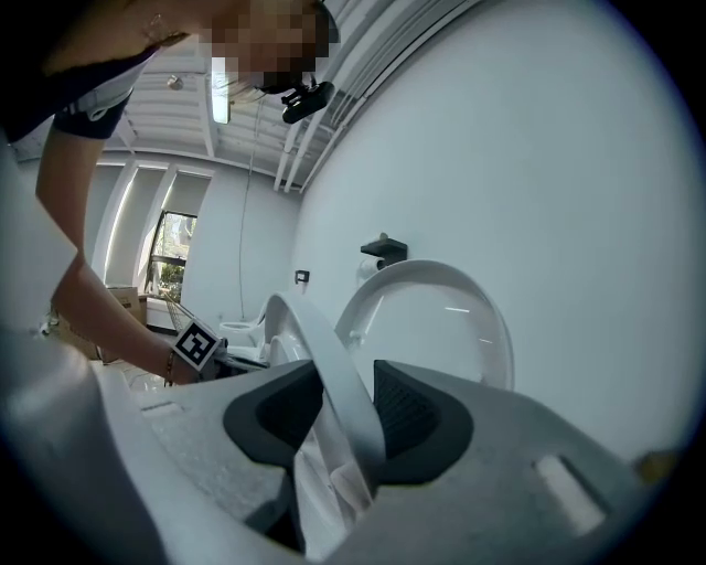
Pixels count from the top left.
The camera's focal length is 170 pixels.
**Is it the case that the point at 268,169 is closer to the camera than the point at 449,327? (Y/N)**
N

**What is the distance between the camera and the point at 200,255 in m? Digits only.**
1.88

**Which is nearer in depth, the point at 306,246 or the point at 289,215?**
point at 306,246

